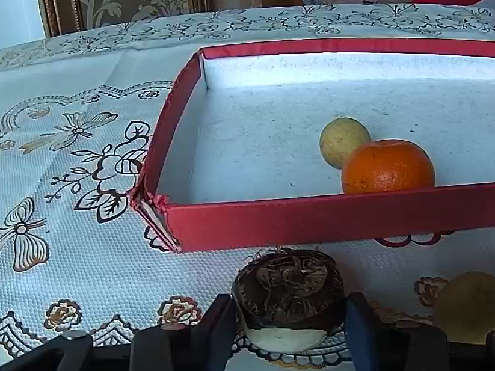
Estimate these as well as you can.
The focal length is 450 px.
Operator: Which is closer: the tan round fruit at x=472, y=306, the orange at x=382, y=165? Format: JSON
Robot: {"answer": "tan round fruit"}
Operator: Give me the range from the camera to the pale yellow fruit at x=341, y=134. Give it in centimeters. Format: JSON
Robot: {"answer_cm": 23.9}
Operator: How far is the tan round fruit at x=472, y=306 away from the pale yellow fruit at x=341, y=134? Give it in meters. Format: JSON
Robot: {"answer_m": 0.124}
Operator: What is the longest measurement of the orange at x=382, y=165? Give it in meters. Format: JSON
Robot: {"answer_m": 0.042}
